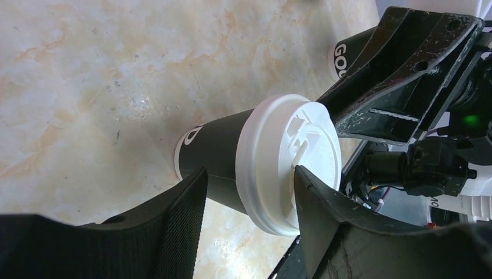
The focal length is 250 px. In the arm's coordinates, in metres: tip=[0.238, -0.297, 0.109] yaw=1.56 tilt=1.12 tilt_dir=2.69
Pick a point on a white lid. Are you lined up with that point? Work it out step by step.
White lid: pixel (288, 139)
Where the gripper would land if it went straight down: (250, 172)
Offset right in the picture ≈ 0.008 m
Offset up in the picture ≈ 0.018 m
Picture right, in the arm's axes = (cos(yaw), sin(yaw)) = (cos(1.56), sin(1.56)) = (0.011, 1.000)
Picture up, in the arm's axes = (-sin(yaw), cos(yaw)) = (-1.000, 0.011)
Move = offset right × picture right + offset up × picture up = 0.008 × (0.011, 1.000) + 0.018 × (-1.000, 0.011) = (-0.018, 0.008) m
Target = tip + move = (0.238, -0.297) + (-0.018, 0.008) = (0.220, -0.289) m
Distance to move = √((-0.018)² + 0.008²) = 0.01970 m
Lined up (within 0.02 m)? 0.01970 < 0.02, so yes
